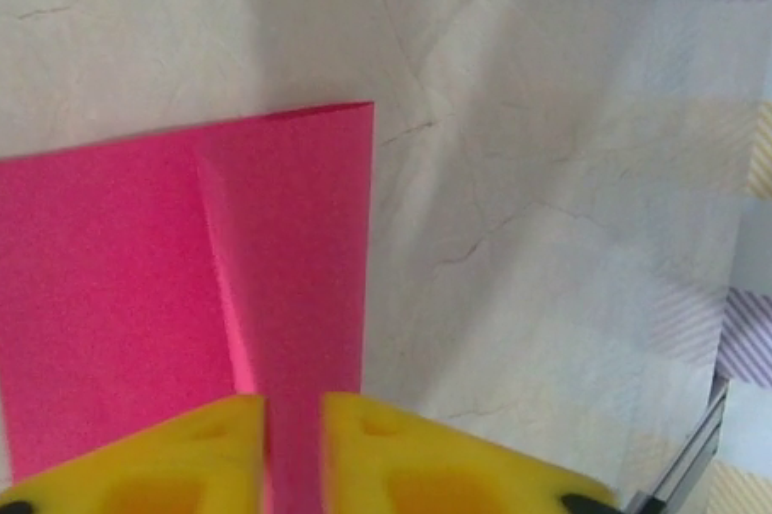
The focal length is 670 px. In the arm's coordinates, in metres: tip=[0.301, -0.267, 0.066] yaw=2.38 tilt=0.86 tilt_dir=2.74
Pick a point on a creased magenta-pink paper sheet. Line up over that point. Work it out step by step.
Creased magenta-pink paper sheet: pixel (174, 271)
Spot straight below the gripper: (112, 337)
Offset right in the image: about 0.014 m
Offset up in the image: about 0.010 m
Image right, in the arm's axes = (cos(yaw), sin(yaw)) = (cos(2.38), sin(2.38)) = (-0.724, 0.690)
Image up, in the arm's axes = (-sin(yaw), cos(yaw)) = (-0.690, -0.724)
Move = offset right * image right + offset up * image up = 0.014 * (-0.724, 0.690) + 0.010 * (-0.690, -0.724) = (-0.017, 0.002) m
New position = tip + move = (0.301, -0.267) + (-0.017, 0.002) = (0.284, -0.265) m
Distance to move = sqrt((-0.017)^2 + 0.002^2) = 0.017 m
Lined up already (within 0.02 m)? 0.017 < 0.02, so yes
